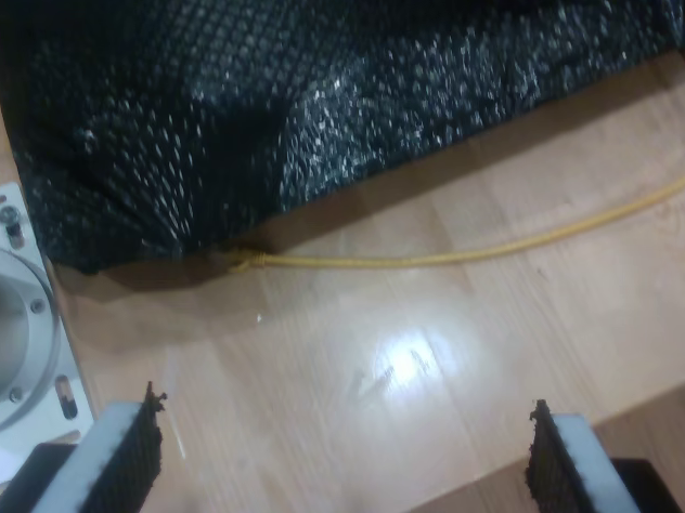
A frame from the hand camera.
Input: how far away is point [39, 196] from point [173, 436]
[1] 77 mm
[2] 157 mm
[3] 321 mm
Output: 2
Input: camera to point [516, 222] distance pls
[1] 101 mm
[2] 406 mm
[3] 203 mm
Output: 2
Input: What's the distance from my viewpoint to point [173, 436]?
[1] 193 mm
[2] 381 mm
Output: 2
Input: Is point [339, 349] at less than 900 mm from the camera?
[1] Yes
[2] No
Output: 1
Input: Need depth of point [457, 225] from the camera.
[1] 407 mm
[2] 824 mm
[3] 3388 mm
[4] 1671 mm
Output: 1
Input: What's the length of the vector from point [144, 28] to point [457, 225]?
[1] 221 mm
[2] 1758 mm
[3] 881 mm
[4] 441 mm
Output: 1
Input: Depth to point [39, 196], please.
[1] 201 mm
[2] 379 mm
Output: 2
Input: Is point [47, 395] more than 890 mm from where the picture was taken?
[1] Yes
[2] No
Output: 2
